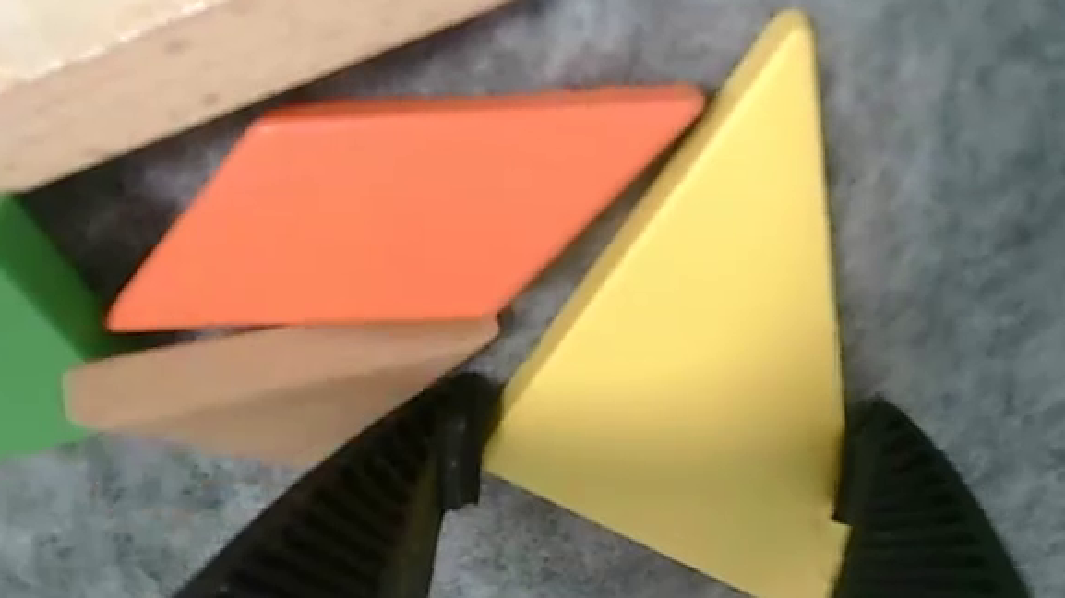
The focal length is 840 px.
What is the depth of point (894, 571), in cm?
8.6
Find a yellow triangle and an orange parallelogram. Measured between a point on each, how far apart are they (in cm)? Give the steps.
Yellow triangle: at (707, 331), depth ≈ 10.2 cm
Orange parallelogram: at (395, 209), depth ≈ 9.2 cm
Gap in the image plane ≈ 3.9 cm
Depth gap = 10.2 - 9.2 = 1.0 cm
Distance = √(gap in the image plane² + depth gap²) = √(3.9² + 1.0²) = 4.0 cm
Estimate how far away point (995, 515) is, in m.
0.123
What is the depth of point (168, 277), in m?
0.095
